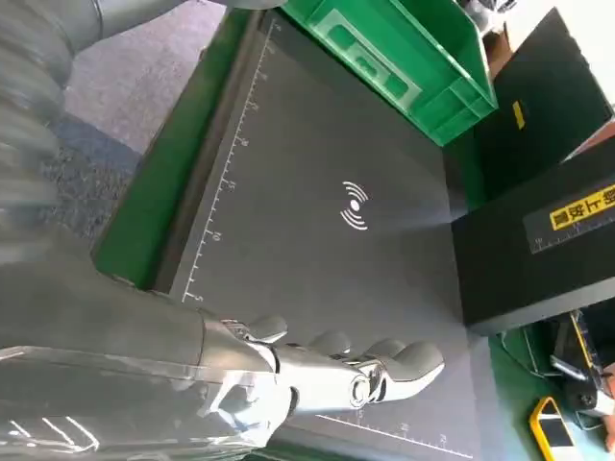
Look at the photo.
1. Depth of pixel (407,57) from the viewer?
about 59.3 cm
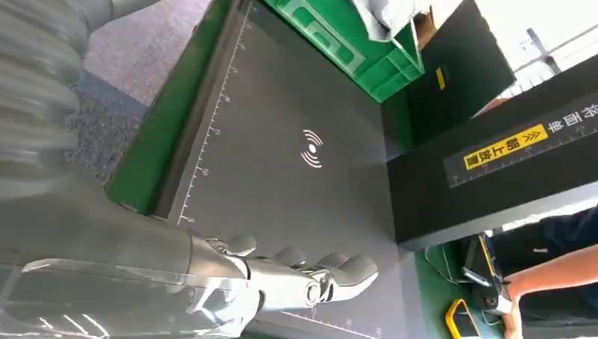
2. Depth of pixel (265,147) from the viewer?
about 35.9 cm
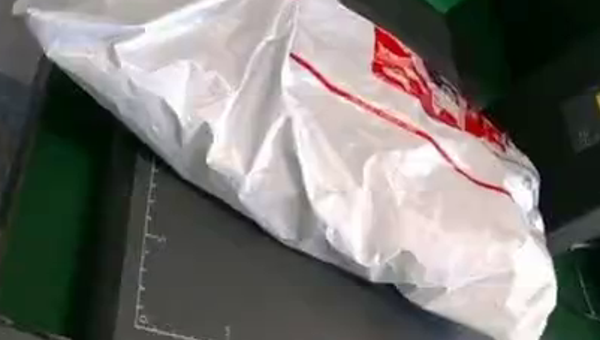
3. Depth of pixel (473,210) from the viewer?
about 37.4 cm
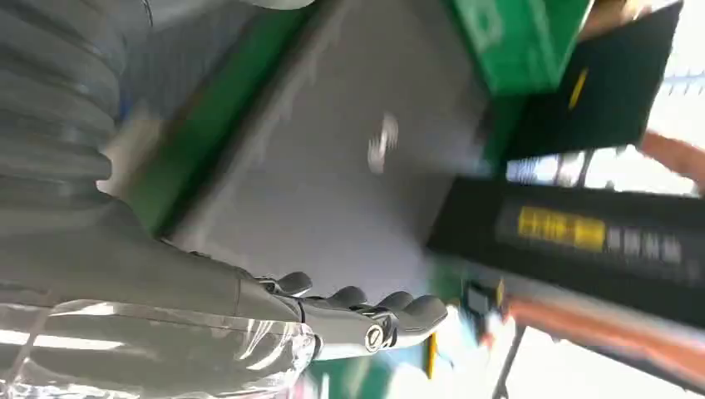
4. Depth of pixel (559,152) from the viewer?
about 64.9 cm
